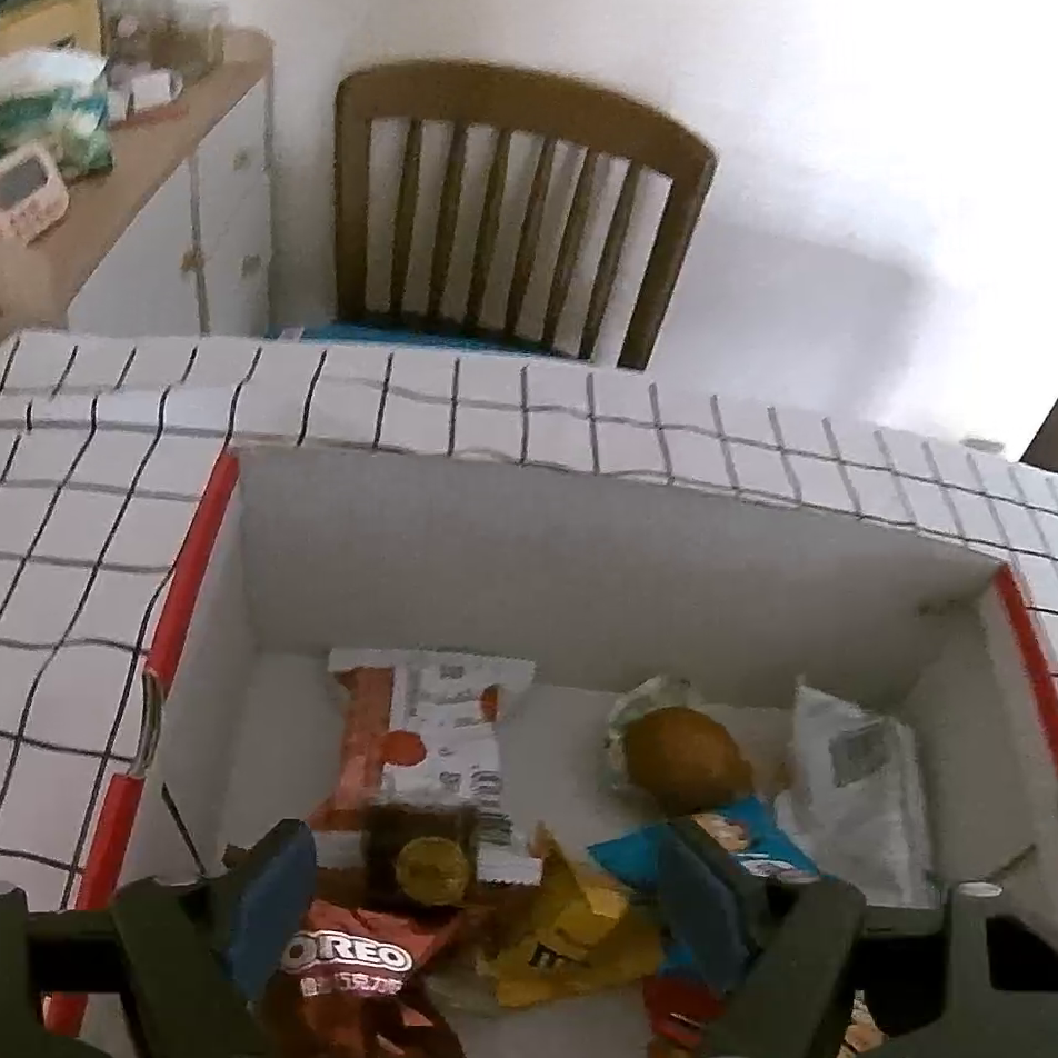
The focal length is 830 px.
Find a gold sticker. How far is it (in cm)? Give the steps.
Position in the image: (428, 856)
Opposite edges: (393, 870), (472, 873)
Apparent size = √((472 - 393)² + (873 - 870)²) = 79 px
True size ≈ 2.1 cm
Distance from the camera = focal length × true size / apparent size = 830 × 2.1 / 79 = 22.1 cm
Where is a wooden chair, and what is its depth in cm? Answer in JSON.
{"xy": [513, 203], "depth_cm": 92.3}
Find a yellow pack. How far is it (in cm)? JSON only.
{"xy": [570, 924], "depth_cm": 23.4}
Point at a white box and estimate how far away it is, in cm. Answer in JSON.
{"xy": [565, 531], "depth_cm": 26.7}
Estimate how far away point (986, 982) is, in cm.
6.6
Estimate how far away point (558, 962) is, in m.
0.246
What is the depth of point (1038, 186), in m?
0.844
